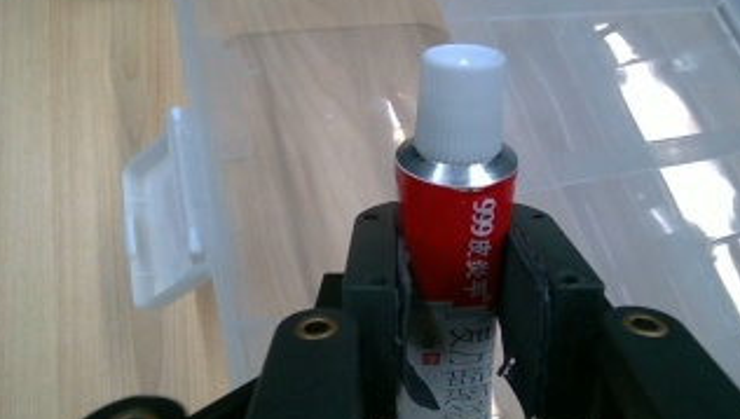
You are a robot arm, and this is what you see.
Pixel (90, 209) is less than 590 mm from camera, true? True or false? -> True
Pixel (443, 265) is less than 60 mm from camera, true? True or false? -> False
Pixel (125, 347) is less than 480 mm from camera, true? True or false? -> True
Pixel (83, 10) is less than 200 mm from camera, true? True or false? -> False
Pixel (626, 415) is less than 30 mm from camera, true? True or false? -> False
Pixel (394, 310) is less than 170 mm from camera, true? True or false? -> True
